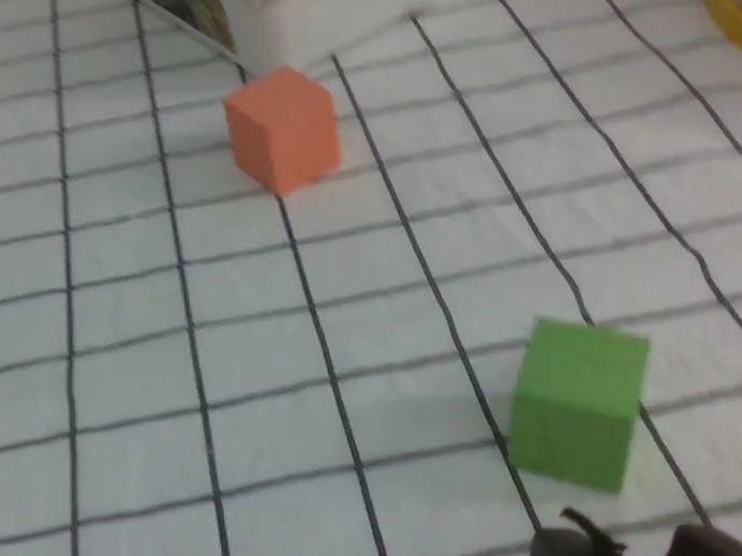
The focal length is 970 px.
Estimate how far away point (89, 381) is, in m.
0.378
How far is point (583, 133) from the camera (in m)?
0.460
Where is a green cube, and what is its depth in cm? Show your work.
Pixel: (575, 402)
Opposite edges: (560, 478), (591, 326)
Size in the image = √((591 - 560)² + (478 - 326)²) = 155 px
Real size ≈ 5.0 cm
Depth = focal length × real size / size in the image = 970 × 5.0 / 155 = 31.3 cm
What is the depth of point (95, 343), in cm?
39.3
